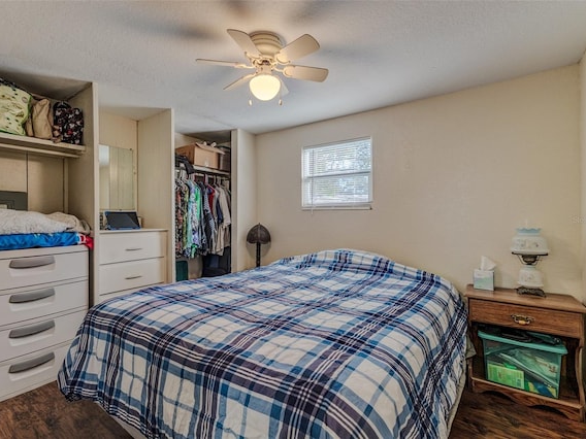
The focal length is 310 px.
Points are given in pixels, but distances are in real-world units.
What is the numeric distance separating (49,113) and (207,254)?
2.06 meters

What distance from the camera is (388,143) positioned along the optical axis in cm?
303

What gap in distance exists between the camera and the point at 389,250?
303cm

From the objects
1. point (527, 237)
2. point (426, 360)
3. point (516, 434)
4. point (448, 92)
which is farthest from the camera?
point (448, 92)

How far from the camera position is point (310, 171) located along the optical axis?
11.6 feet

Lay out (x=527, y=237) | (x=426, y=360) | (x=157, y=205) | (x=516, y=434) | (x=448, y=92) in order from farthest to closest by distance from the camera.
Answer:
(x=157, y=205)
(x=448, y=92)
(x=527, y=237)
(x=516, y=434)
(x=426, y=360)

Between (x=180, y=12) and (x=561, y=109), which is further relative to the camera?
(x=561, y=109)

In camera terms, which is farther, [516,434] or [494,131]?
[494,131]

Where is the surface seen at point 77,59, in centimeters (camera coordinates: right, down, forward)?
(-145, -108, 202)

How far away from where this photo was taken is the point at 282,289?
2.15 metres

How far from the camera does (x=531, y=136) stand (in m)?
2.38

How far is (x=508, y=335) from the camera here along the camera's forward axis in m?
2.12

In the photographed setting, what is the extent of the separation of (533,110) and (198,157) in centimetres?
311

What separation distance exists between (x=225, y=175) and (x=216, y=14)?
2.56 meters

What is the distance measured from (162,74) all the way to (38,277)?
173cm

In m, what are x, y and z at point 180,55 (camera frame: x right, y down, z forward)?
(-0.74, -1.08, 2.01)

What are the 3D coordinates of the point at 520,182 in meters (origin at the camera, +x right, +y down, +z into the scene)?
(1.71, -0.28, 2.41)

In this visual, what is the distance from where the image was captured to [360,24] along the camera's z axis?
5.58 ft

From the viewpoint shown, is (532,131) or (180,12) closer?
(180,12)

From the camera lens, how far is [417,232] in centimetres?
287

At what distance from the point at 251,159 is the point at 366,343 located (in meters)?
3.06

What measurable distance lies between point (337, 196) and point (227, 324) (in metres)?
2.22

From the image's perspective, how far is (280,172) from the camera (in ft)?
12.3
